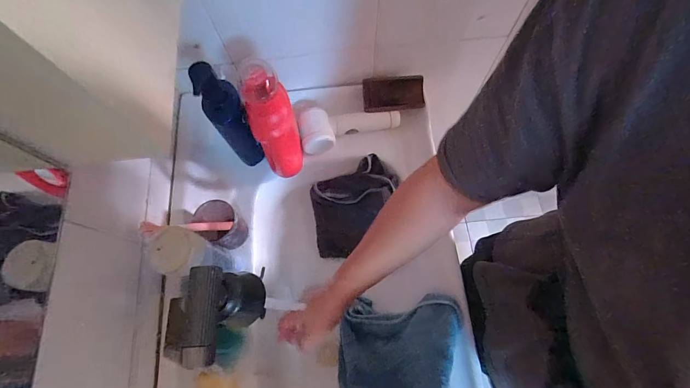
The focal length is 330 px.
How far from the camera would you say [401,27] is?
1.748 ft

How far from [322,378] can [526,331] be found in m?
0.346

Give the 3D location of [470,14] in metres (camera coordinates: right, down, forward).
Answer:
(0.200, -0.286, 0.533)

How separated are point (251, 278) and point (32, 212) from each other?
623mm

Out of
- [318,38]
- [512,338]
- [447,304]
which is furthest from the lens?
[318,38]

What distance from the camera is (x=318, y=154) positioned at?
65.2 centimetres

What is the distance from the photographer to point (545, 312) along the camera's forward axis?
1.157 feet

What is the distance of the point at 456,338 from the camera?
473 mm

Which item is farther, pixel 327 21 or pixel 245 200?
pixel 245 200

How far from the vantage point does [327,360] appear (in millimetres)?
574

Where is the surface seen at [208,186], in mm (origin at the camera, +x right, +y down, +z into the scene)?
(-252, -14, 618)

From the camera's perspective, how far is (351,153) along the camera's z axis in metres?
0.666

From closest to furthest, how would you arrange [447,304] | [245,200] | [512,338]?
[512,338], [447,304], [245,200]

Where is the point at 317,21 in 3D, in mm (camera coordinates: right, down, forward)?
(-44, -280, 542)

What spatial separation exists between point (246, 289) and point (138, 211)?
0.317 meters

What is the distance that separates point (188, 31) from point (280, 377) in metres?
0.564

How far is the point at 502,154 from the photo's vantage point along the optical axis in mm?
285

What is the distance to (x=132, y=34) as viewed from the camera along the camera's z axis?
14.62 inches

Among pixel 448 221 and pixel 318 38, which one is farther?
pixel 318 38

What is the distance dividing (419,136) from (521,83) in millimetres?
435

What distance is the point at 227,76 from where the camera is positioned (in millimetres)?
612

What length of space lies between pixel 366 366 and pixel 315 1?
577 mm

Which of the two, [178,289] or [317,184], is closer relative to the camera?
[178,289]
